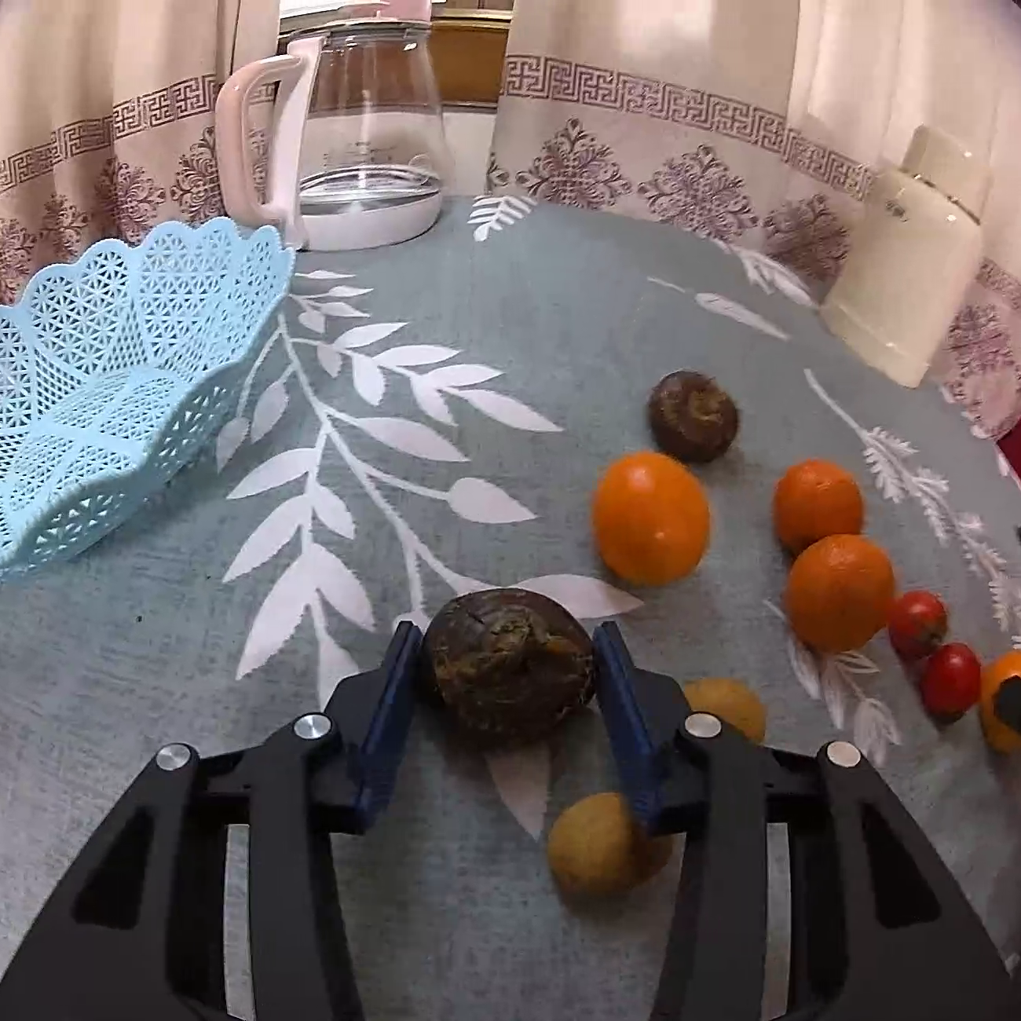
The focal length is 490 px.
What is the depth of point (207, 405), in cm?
10.9
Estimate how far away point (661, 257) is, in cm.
35.6
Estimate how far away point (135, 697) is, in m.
0.100
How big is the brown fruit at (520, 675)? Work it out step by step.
Actual span ≈ 3.9 cm
Opposite edges: (465, 595), (556, 728)
Span in pixels = √((556 - 465)² + (728 - 595)²) = 161 px
